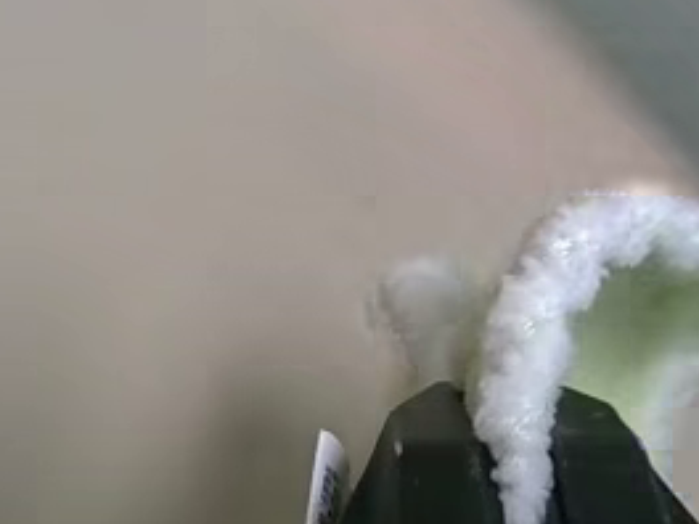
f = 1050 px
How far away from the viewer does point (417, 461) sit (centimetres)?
7.1 centimetres
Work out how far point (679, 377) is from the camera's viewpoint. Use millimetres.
107 millimetres
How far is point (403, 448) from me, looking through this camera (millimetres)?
73 millimetres
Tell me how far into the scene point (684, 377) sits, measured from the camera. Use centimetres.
10.7 centimetres
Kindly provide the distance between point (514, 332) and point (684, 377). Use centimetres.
3.6 centimetres
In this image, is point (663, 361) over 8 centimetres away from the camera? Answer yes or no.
yes
